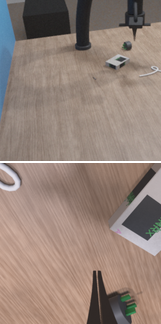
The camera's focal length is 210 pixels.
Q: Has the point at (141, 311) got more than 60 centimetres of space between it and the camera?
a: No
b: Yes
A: a
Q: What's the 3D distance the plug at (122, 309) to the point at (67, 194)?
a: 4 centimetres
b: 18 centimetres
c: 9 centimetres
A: b
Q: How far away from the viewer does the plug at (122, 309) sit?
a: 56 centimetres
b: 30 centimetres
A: b
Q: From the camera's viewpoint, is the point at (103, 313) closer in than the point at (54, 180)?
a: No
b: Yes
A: b
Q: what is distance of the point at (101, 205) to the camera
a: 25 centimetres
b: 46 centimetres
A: a
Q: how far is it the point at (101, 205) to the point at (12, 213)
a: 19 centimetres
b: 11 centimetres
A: b
